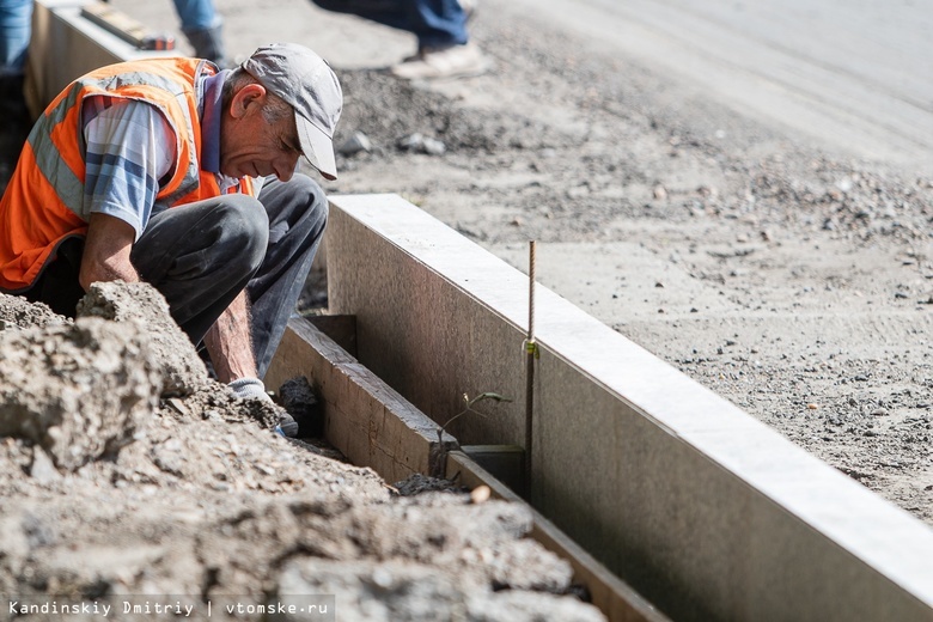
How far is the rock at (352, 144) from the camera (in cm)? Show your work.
Endpoints: (337, 150), (370, 142)
True size ~ 20.2 cm
Size in the image = sqrt((370 - 337)**2 + (150 - 142)**2) = 34 px
Focal length ~ 2710 px
Depth = focal length * true size / size in the image = 2710 * 20.2 / 34 = 1610.1 cm
